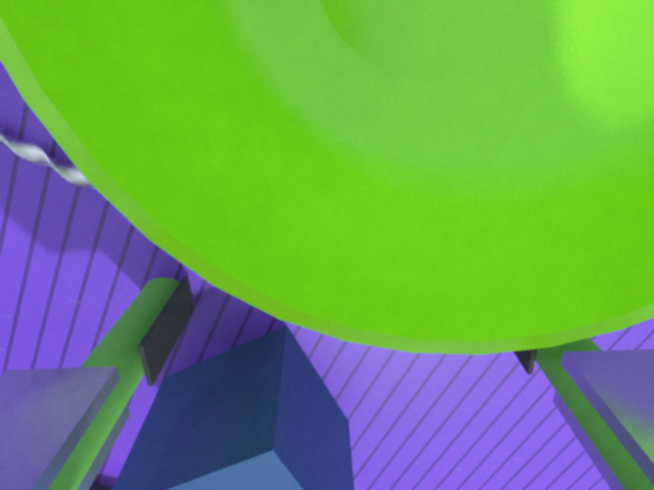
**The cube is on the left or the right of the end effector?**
left

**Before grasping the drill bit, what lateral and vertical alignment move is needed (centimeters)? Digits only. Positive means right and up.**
[-7.4, 3.9]

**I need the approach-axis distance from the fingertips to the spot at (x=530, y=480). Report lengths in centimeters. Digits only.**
0.6

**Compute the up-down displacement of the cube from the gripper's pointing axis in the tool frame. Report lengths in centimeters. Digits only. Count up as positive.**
-2.0

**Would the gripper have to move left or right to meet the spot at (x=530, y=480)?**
right

